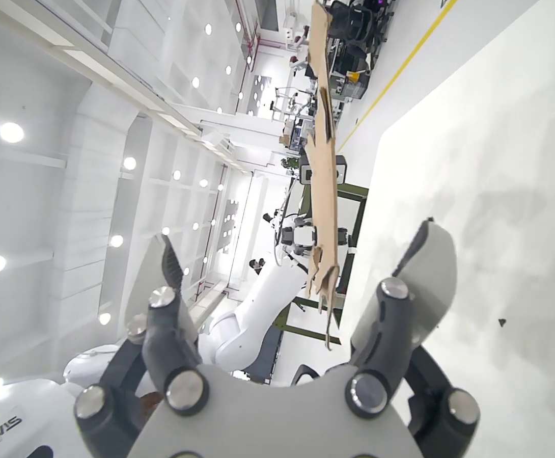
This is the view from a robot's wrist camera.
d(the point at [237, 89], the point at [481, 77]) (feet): 22.7
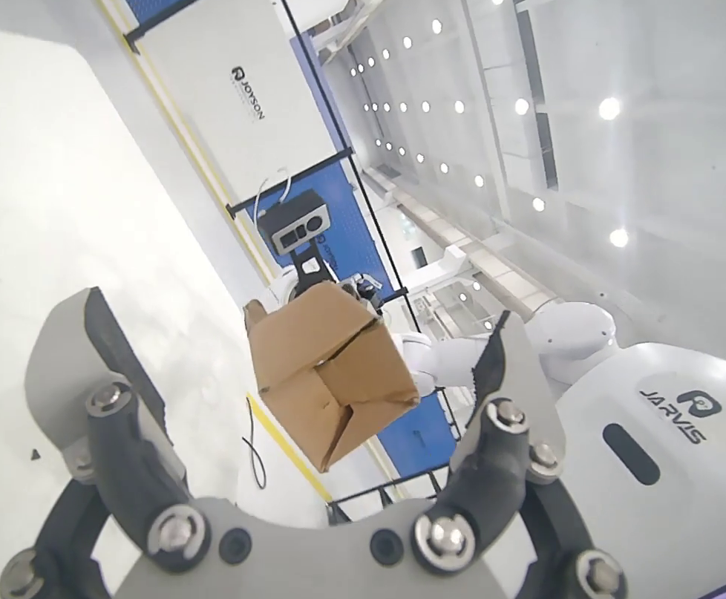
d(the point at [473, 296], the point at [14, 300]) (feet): 22.6
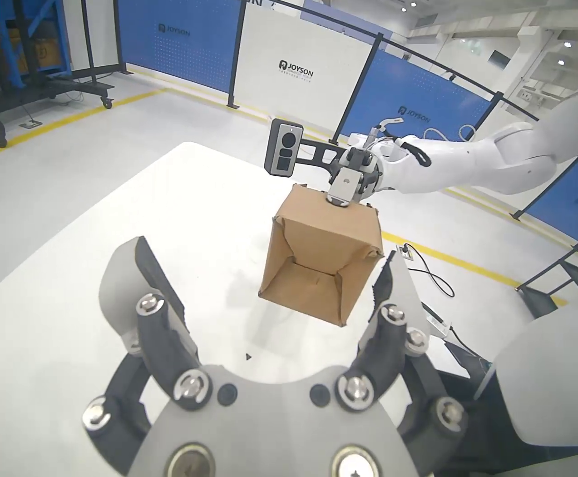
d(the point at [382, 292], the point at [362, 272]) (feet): 0.2
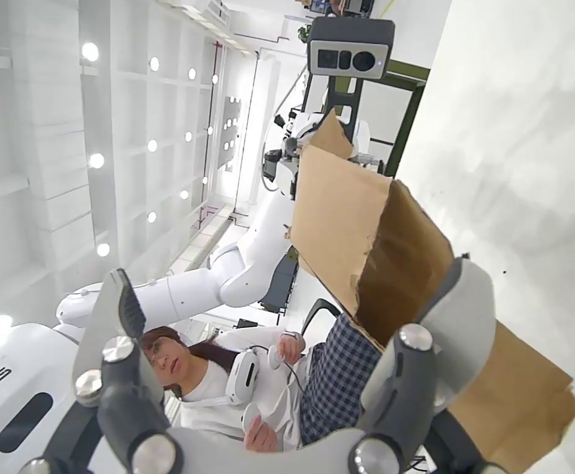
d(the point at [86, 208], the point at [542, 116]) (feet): 17.5
